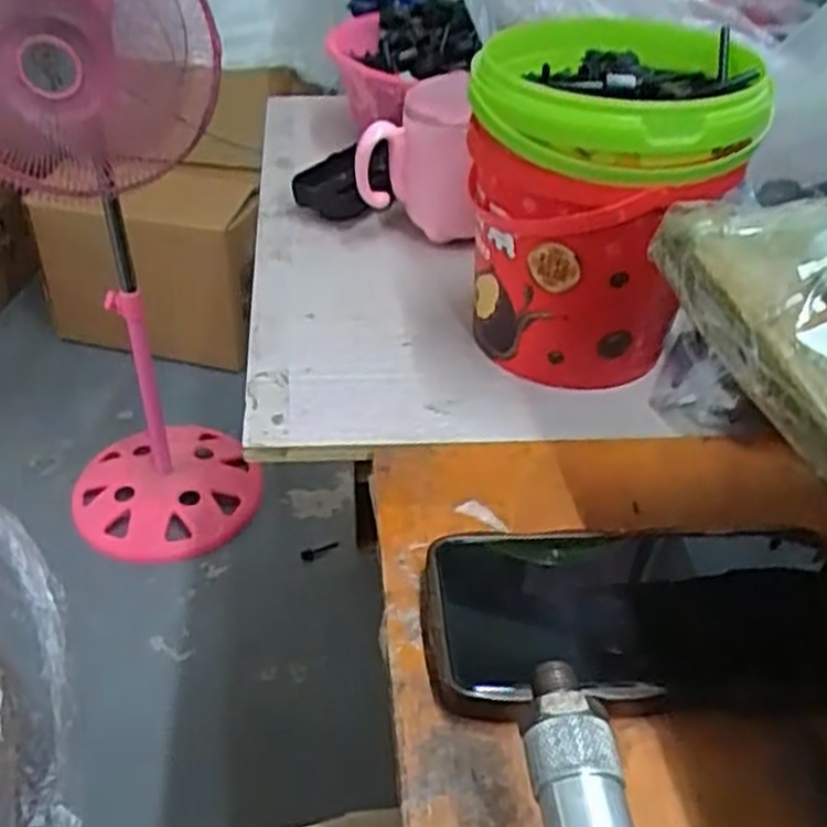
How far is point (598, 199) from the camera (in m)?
0.382
